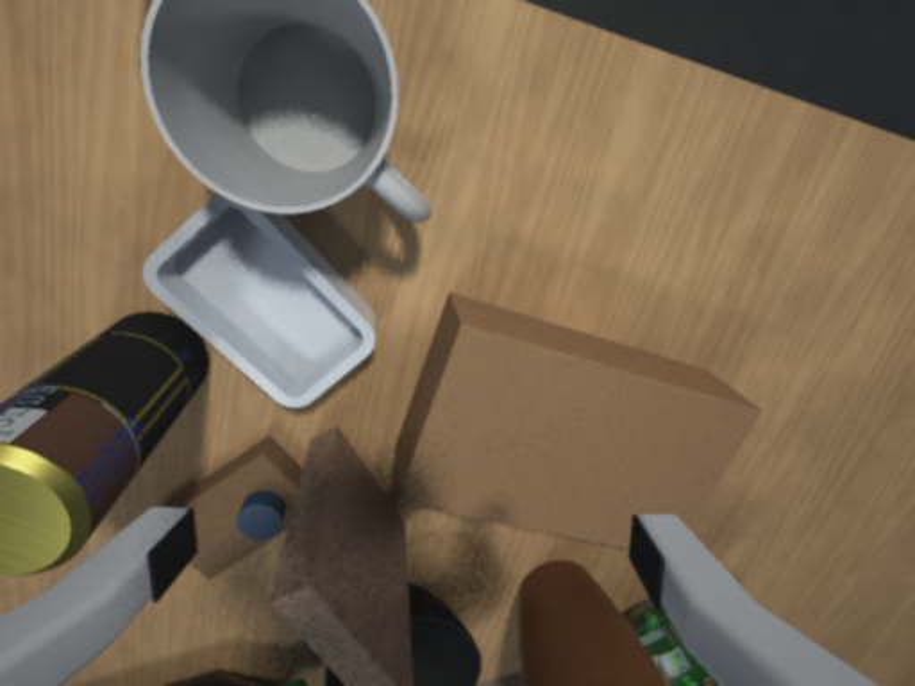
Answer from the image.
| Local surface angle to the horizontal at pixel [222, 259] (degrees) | 0° |
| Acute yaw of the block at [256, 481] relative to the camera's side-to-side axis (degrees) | 33° |
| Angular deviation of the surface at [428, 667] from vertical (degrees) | 30° |
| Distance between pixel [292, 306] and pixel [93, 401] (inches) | 4.2 inches |
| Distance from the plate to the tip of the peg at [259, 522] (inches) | 0.5 inches |
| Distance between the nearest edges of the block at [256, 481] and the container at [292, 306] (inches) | 1.5 inches |
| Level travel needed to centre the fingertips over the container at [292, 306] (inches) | 2.6 inches |
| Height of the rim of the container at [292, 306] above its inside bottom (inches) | 0.9 inches |
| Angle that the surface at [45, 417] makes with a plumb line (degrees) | 0° |
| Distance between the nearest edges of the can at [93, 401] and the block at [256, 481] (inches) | 1.9 inches |
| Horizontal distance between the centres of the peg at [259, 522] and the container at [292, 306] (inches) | 5.0 inches |
